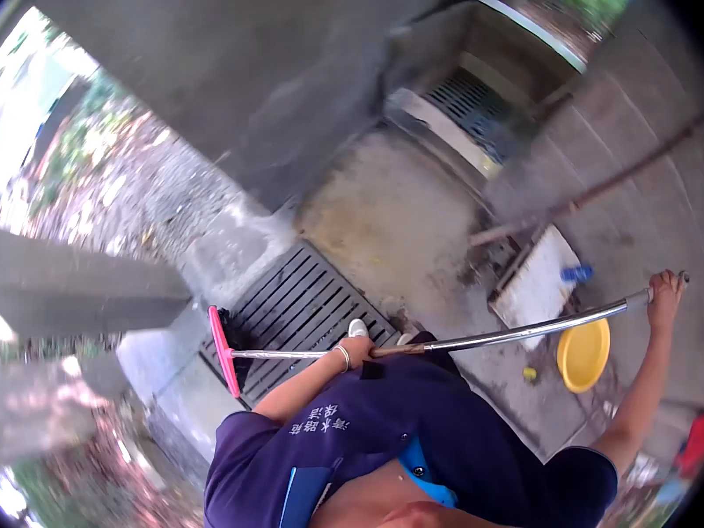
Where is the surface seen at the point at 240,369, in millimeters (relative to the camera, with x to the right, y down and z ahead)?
(-451, 434, 987)

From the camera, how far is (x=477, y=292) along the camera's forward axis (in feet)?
4.45

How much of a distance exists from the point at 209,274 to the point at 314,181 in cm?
81.2

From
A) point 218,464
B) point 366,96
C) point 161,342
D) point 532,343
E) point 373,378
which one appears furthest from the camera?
point 161,342

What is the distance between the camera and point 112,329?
115.9 centimetres

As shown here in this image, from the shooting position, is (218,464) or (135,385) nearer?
(218,464)

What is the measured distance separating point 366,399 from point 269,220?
1343 mm

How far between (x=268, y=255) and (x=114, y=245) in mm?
1637

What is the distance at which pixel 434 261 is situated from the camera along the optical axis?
4.550 ft

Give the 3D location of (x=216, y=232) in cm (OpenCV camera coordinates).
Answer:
(-80.7, -19.0, 147.3)

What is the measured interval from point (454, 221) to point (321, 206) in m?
0.73

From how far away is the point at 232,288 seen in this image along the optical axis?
1410 millimetres

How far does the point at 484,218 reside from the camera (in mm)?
1399

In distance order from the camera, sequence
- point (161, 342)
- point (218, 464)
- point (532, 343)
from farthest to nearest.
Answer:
point (161, 342) > point (532, 343) > point (218, 464)

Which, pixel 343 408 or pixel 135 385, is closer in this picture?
pixel 343 408

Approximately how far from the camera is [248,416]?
0.36m

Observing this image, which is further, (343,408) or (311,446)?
(343,408)

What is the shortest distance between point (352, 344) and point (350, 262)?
857 millimetres

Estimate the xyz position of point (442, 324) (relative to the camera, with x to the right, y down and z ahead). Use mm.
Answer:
(480, 320, 1360)

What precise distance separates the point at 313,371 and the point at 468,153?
1.23m

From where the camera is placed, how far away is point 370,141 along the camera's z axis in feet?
4.76

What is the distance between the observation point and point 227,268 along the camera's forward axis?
1444 millimetres

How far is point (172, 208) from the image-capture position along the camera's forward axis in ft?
5.40
